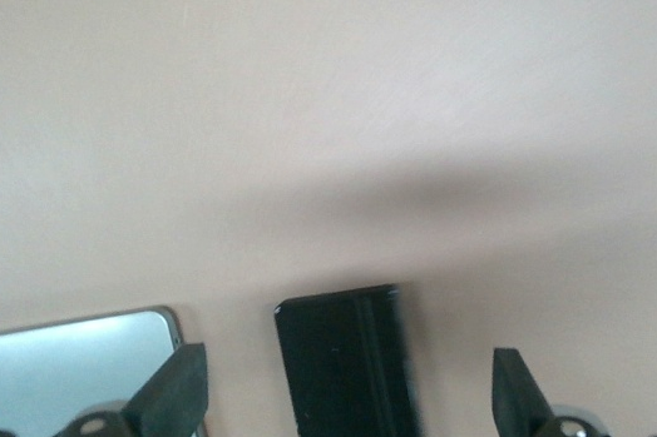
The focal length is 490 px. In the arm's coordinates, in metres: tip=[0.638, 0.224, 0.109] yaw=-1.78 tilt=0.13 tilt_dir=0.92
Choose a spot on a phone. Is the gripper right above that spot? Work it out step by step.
Phone: at (48, 375)
Spot straight below the gripper: (389, 274)
Error right in the image ≈ -0.211 m
Error up in the image ≈ -0.065 m
Image right, in the arm's axes = (cos(yaw), sin(yaw)) = (cos(-1.78), sin(-1.78)) = (-0.208, -0.978)
Image up, in the arm's axes = (-sin(yaw), cos(yaw)) = (0.978, -0.208)
Move = error right × image right + error up × image up = -0.211 × (-0.208, -0.978) + (-0.065) × (0.978, -0.208) = (-0.020, 0.220) m
Target = tip + move = (0.638, 0.224) + (-0.020, 0.220) = (0.618, 0.444) m
Distance to move = √((-0.020)² + 0.220²) = 0.221 m
Lined up (within 0.02 m)? 0.221 ≥ 0.02, so no
